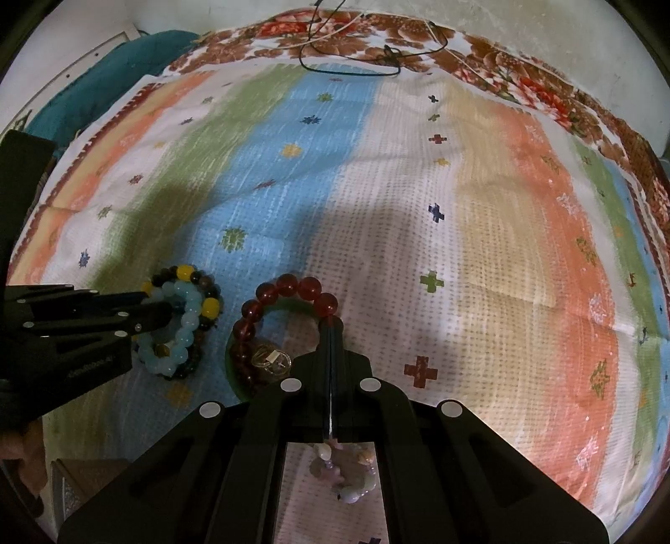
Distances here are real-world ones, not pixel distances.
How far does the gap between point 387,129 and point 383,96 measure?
9.1 centimetres

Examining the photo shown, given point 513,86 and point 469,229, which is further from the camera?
point 513,86

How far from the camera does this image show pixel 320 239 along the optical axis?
0.569 ft

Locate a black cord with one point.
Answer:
(347, 63)

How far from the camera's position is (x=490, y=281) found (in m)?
0.158

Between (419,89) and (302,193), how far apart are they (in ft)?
0.899

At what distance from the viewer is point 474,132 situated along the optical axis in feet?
0.813

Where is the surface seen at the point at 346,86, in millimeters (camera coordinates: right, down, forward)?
(16, -264, 294)

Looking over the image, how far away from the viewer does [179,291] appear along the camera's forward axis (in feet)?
0.504

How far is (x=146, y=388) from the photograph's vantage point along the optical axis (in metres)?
0.130

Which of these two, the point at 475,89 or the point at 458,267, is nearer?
the point at 458,267

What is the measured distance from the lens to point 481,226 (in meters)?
0.180

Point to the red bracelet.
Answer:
(289,293)

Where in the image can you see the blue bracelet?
[184, 331]

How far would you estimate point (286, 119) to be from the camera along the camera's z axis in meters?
0.256

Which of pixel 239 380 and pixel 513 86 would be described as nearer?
pixel 239 380

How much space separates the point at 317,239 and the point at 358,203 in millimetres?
43

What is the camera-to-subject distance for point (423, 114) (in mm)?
260

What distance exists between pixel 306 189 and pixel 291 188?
0.013 metres

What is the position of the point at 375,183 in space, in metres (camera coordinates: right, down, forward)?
(0.032, -0.070, 0.192)
